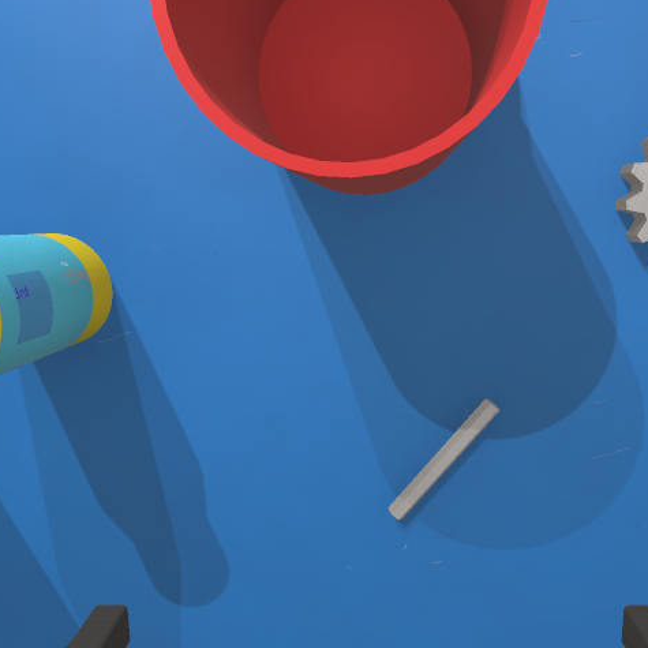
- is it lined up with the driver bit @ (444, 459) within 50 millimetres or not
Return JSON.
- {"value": true}
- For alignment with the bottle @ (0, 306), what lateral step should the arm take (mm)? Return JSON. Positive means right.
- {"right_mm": -99}
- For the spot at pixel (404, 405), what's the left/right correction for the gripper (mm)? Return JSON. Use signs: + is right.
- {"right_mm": 13}
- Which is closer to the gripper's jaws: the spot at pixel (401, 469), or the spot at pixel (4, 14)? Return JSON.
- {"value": "spot at pixel (401, 469)"}
